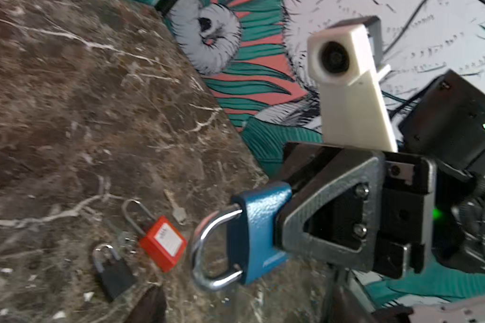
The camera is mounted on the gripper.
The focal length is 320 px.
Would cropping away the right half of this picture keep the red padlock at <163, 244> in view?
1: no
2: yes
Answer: 2: yes
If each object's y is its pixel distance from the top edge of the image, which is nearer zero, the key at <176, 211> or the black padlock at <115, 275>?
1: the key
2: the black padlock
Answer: 1: the key
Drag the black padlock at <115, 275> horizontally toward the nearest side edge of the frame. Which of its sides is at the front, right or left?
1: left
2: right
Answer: 1: left
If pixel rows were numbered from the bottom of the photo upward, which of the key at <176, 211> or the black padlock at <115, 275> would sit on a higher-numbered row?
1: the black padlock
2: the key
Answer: 2: the key
